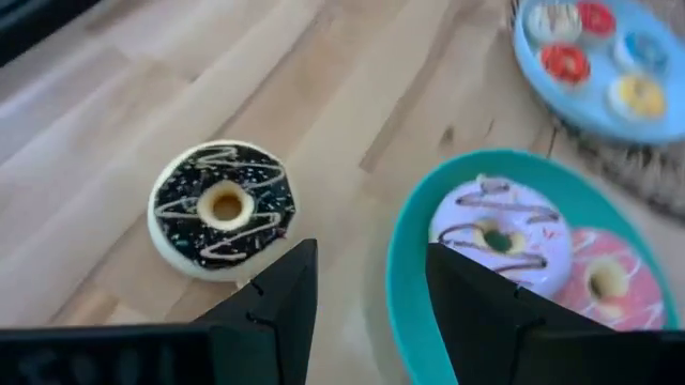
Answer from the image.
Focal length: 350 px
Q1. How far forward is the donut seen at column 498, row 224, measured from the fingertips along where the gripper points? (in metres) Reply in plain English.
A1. To be level with the donut seen at column 498, row 224, the gripper must still advance 0.105 m.

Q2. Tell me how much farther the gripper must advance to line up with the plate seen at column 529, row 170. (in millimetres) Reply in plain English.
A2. Along the gripper's pointing direction, the plate seen at column 529, row 170 lies ahead of the fingertips by 159 mm.

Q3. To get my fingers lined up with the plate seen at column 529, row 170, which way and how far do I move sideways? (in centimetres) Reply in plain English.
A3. The off-center distance of the plate seen at column 529, row 170 from the gripper centerline is 13.0 cm right.

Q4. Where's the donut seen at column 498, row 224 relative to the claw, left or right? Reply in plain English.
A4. To bring the tool in line with the donut seen at column 498, row 224, nudge it right.

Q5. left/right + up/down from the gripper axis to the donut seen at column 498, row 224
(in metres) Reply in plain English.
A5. In the end effector's frame, pointing the fingers straight at the donut seen at column 498, row 224 calls for a shift of 0.087 m right and 0.035 m down.

